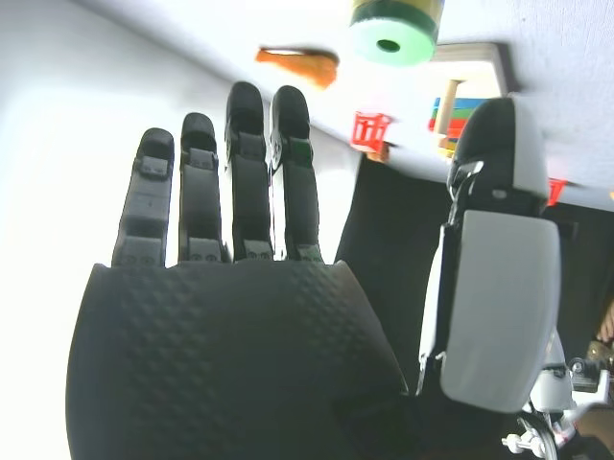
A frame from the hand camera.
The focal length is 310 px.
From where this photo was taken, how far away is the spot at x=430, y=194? Estimated at 790 mm.
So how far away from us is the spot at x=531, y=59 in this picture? 193 mm.
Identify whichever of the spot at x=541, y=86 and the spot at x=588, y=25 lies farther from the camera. The spot at x=541, y=86, it's more distant.
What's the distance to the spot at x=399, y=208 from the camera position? Roughly 792 mm.
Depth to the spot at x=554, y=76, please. Estimated at 203 mm.
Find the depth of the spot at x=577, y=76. Depth: 195 mm.
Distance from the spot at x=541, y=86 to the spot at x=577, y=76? Best guess: 26 mm.
